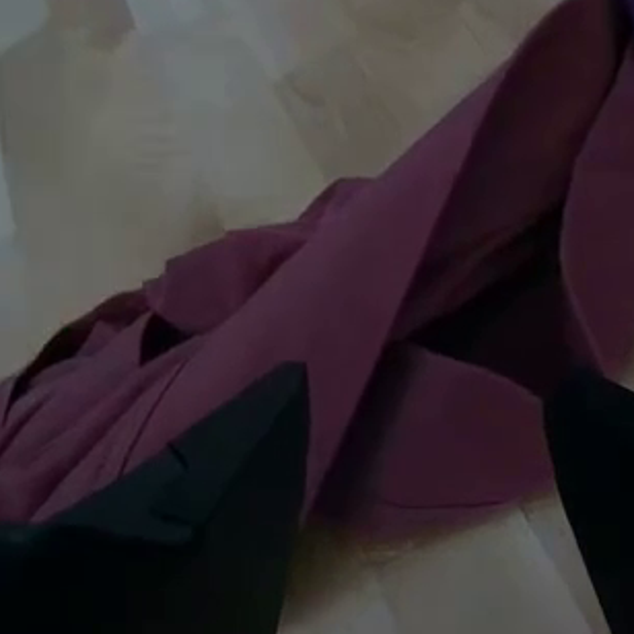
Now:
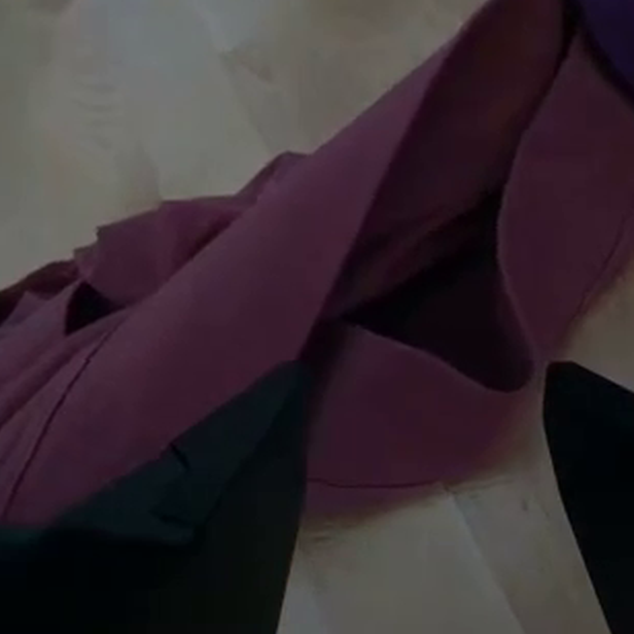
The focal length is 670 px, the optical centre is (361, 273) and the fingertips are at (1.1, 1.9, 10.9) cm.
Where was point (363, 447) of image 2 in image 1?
[433, 469]
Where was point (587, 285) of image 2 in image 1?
out of view
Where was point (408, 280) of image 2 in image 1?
[473, 300]
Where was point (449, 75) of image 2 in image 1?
[507, 95]
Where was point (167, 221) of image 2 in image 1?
[232, 250]
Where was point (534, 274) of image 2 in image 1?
[599, 289]
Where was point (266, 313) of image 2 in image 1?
[338, 341]
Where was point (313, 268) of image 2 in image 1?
[383, 295]
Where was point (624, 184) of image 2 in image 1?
out of view
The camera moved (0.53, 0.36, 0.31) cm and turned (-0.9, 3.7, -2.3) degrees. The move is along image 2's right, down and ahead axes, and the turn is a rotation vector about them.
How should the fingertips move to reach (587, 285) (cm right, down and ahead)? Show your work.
In image 1: out of view, so can't triangulate
Depth by eye ≈ 18.1 cm
Right of the camera = (x − centre x) × depth / focal length = (587 − 361) × 18.1 / 670 = 6.1 cm
Down from the camera = (y − centre y) × depth / focal length = (285 − 273) × 18.1 / 670 = 0.3 cm
From the fingertips = (right, down, depth) − fingertips = (6.1, 0.3, 18.1) − (1.1, 1.9, 10.9) = (5.0, -1.6, 7.2) cm
Would the fingertips close on that exact spot? no
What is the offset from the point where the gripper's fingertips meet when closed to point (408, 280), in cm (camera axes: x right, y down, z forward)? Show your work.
In image 1: (473, 300)
Lens distortion: small
Corrected for the turn = (473, 300) rotated by (0.9, -3.7, 2.3) degrees = (428, 293)
Disparity in x = 428 − 408 = 20 px
Pixels from centre = 428 − 361 = 67 px
Depth = (focal length × move right − pixels from centre × move ahead) / disparity = (670 × 0.53 − 67 × 0.31) / 20 = (355.1 − 20.77) / 20 = 334.33 / 20 = 16.7 cm
Right of the camera = (x − centre x) × depth / focal length = (408 − 361) × 16.7 / 670 = 1.2 cm
Down from the camera = (y − centre y) × depth / focal length = (280 − 273) × 16.7 / 670 = 0.2 cm
From the fingertips = (right, down, depth) − fingertips = (1.2, 0.2, 16.7) − (1.1, 1.9, 10.9) = (0.1, -1.7, 5.8) cm
Would the fingertips close on that exact spot? no
